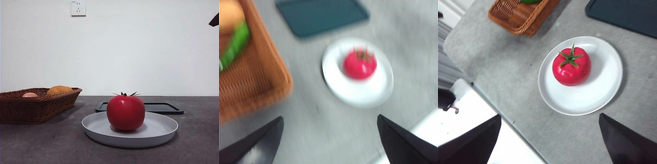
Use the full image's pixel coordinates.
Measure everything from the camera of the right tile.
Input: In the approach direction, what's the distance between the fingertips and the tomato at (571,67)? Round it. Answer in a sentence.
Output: Depth-wise, along the approach, the tomato at (571,67) lies in front of the fingers by 0.18 m.
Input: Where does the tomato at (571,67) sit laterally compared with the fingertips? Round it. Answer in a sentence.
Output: Lining my fingers up with the tomato at (571,67) takes a sideways move of 0.04 m to the right.
